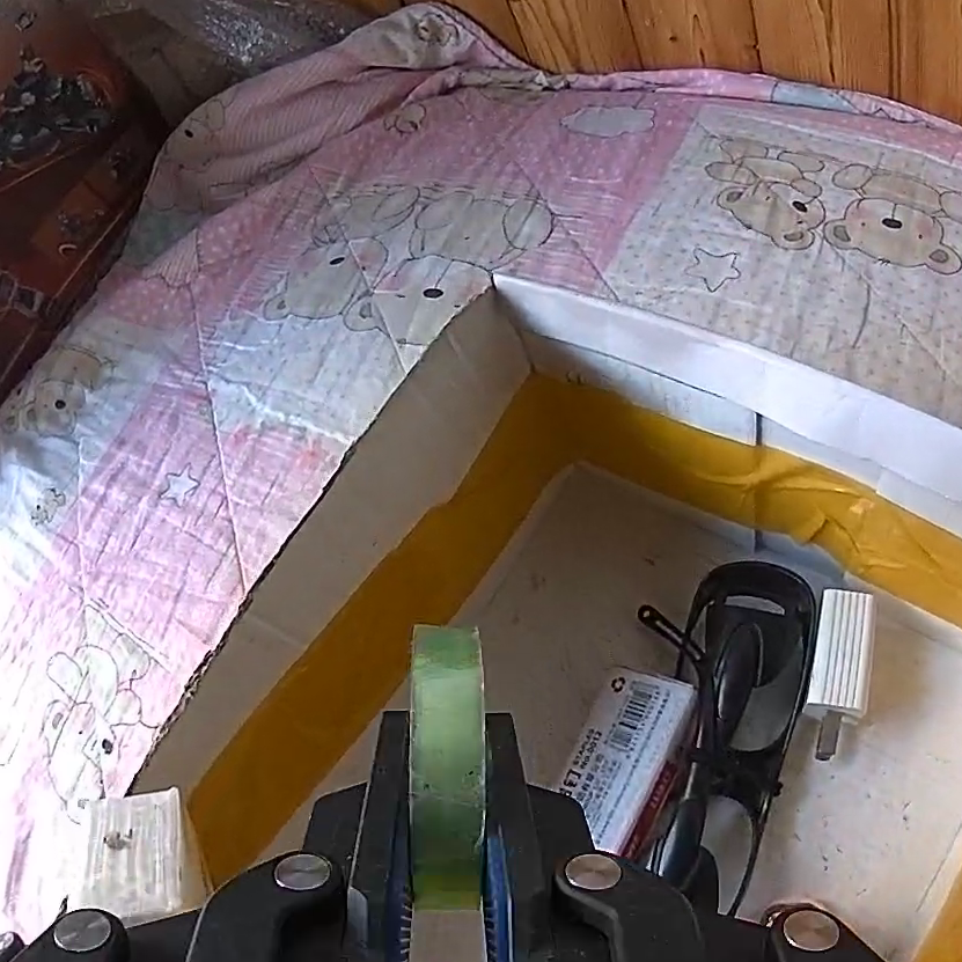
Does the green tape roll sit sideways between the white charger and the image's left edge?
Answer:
yes
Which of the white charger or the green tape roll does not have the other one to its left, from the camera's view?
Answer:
the green tape roll
